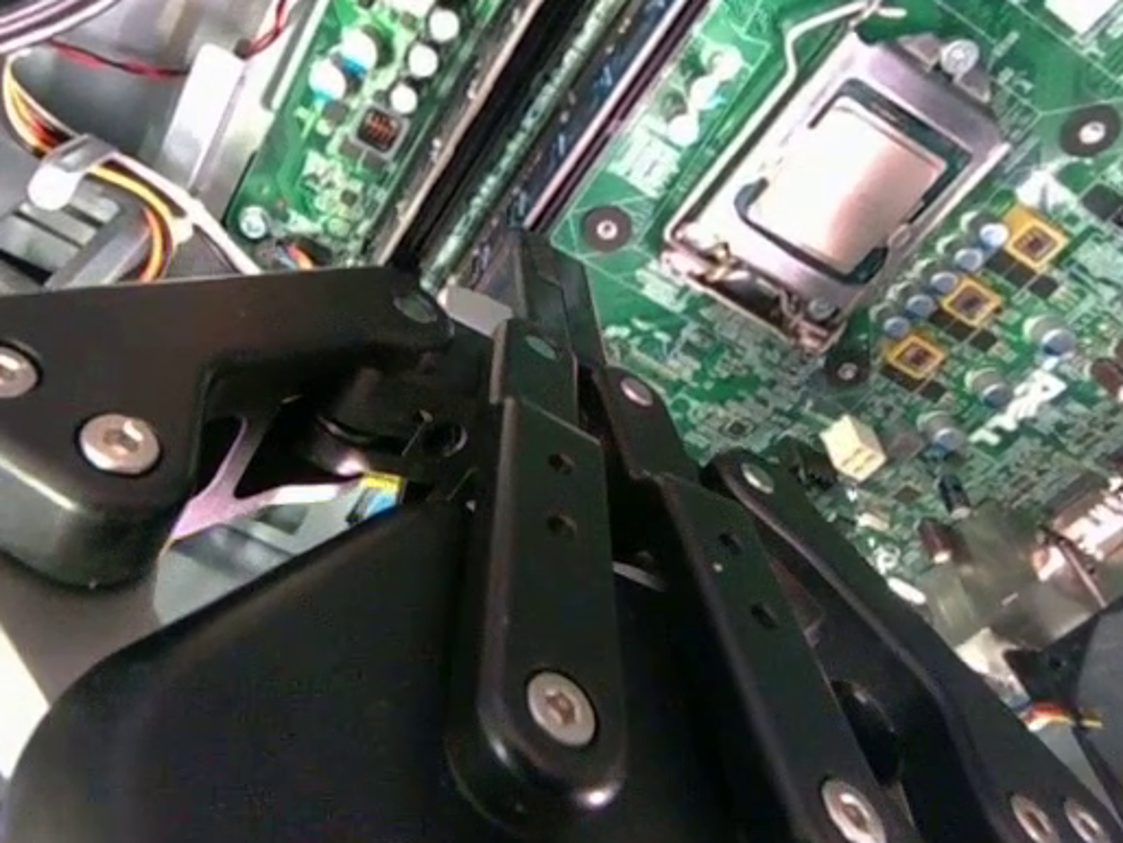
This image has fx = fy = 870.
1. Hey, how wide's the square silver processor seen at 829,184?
2.7 in
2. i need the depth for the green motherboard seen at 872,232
7.7 in
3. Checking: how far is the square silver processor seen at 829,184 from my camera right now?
7.5 in
